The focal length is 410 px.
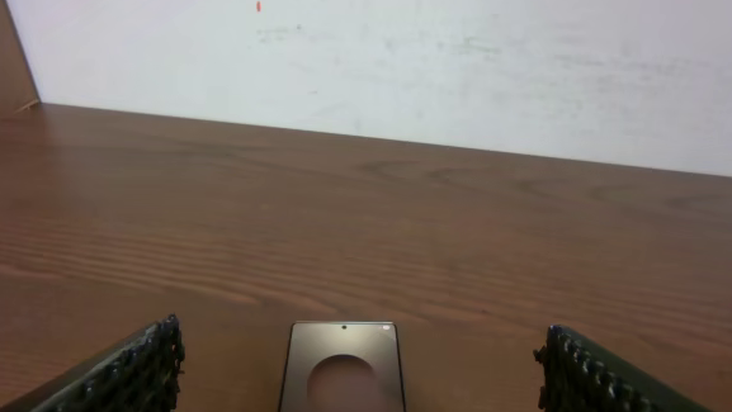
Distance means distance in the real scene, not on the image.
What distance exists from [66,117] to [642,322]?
0.740 meters

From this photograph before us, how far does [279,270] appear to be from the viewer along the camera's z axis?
0.356 m

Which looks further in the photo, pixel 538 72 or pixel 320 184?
pixel 538 72

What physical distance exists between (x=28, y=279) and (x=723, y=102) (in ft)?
2.706

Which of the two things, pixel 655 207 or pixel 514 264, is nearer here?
pixel 514 264

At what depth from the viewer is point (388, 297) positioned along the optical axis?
13.34 inches

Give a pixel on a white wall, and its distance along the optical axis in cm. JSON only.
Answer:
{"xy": [406, 50], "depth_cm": 54.5}

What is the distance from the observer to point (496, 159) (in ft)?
1.913

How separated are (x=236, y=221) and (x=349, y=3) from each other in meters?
0.313

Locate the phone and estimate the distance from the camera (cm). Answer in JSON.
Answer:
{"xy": [340, 373], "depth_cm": 27.6}

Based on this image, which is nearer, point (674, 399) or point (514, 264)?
point (674, 399)

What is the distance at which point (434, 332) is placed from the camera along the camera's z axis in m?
0.310

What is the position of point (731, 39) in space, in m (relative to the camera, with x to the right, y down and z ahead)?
(0.471, -0.214, 0.519)

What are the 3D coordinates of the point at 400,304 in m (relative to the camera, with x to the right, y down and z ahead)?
(0.028, 0.080, 0.333)

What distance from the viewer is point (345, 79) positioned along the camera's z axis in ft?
1.875

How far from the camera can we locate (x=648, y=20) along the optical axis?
511 mm

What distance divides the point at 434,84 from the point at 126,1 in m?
0.423

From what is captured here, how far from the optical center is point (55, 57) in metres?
0.580

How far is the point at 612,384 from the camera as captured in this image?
2.70 inches
